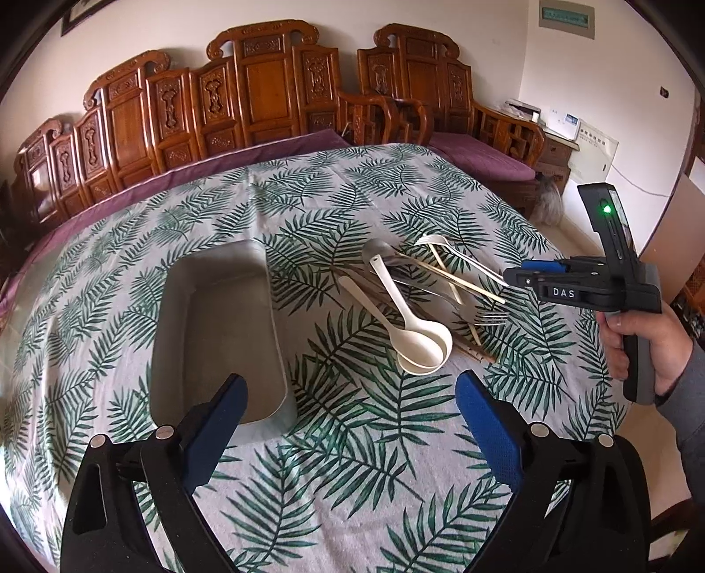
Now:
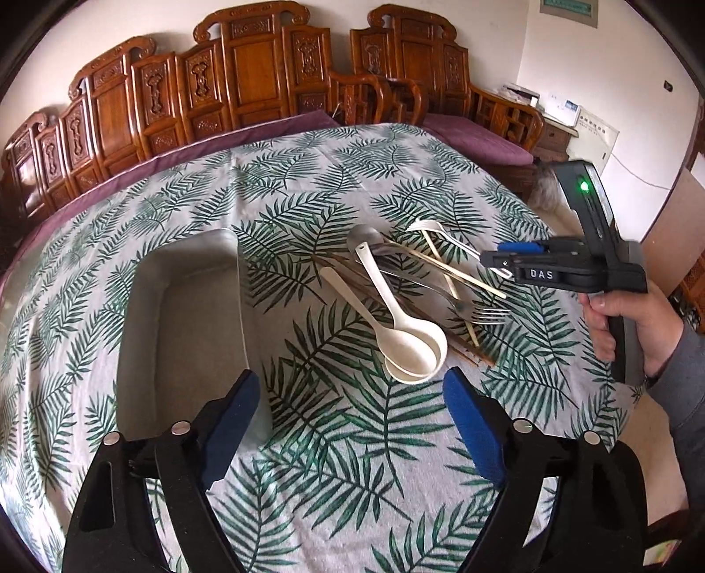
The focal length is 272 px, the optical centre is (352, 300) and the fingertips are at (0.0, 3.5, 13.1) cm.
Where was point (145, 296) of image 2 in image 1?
[175, 300]
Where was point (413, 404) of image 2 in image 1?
[423, 395]
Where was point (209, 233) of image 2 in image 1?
[236, 243]
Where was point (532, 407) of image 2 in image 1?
[531, 400]
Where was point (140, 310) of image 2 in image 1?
[171, 313]
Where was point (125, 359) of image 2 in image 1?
[158, 356]
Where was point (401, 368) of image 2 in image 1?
[412, 361]
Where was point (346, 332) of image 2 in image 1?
[363, 333]
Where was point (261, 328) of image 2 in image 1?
[286, 329]
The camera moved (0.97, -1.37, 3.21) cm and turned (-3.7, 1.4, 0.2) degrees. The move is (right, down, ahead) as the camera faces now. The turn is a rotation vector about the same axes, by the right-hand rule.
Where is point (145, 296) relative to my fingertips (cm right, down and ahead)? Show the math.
In image 1: (175, 300)
Lens distortion: too large to triangulate
Depth by eye ≈ 22.5 cm
Right of the camera ≈ -21.7 cm
Down from the camera ≈ -0.4 cm
From the fingertips = (right, down, depth) − fingertips = (-21.7, -0.4, 22.5) − (0.0, 3.5, 13.1) = (-21.7, -3.9, 9.4) cm
Between the fingers? no
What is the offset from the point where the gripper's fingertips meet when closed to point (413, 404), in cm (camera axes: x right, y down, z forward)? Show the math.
In image 1: (423, 395)
Lens distortion: small
Without the rotation = (423, 395) rotated by (3.7, -1.4, -0.2) degrees = (415, 375)
Parallax in y = 375 − 404 = -29 px
Pixels from centre = 375 − 300 = 75 px
Depth = (focal length × move down − pixels from centre × move ahead) / parallax = (272 × (-1.37) − 75 × 3.21) / (-29) = (-372.64 − 240.75) / (-29) = -613.39 / (-29) = 21.2 cm
Right of the camera ≈ 5.1 cm
Down from the camera ≈ 8.7 cm
From the fingertips = (right, down, depth) − fingertips = (5.1, 8.7, 21.2) − (0.0, 3.5, 13.1) = (5.1, 5.2, 8.1) cm
Between the fingers? no
